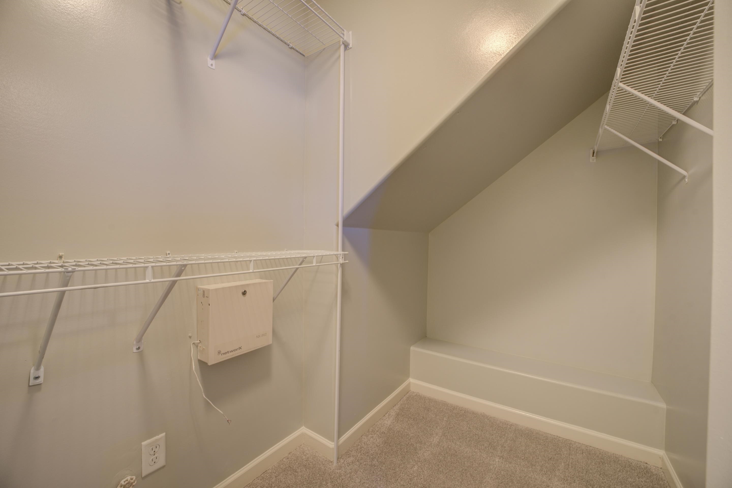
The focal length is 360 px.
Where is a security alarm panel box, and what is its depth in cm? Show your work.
Location: (233, 319)
Edge pixels: (198, 358), (269, 280)
Size in pixels = sqrt((269 - 198)^2 + (358 - 280)^2) = 105 px
Physical size ≈ 39.8 cm
Distance = focal length * physical size / size in pixels = 360 * 39.8 / 105 = 136.5 cm
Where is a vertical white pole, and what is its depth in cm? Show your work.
Location: (339, 290)
Edge pixels: (336, 463), (342, 42)
Size in pixels = sqrt((342 - 336)^2 + (463 - 42)^2) = 421 px
Physical size ≈ 190.3 cm
Distance = focal length * physical size / size in pixels = 360 * 190.3 / 421 = 162.7 cm
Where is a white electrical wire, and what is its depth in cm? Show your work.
Location: (199, 381)
Edge pixels: (190, 343), (229, 423)
Size in pixels = sqrt((229 - 190)^2 + (423 - 343)^2) = 89 px
Physical size ≈ 32.8 cm
Distance = focal length * physical size / size in pixels = 360 * 32.8 / 89 = 132.7 cm
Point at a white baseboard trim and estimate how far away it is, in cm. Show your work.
Location: (545, 425)
Edge pixels: (411, 386), (661, 458)
Size in pixels = sqrt((661 - 411)^2 + (458 - 386)^2) = 260 px
Physical size ≈ 133.5 cm
Distance = focal length * physical size / size in pixels = 360 * 133.5 / 260 = 184.8 cm
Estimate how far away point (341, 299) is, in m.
1.680
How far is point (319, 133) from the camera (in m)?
1.713
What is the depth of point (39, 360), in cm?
100.4
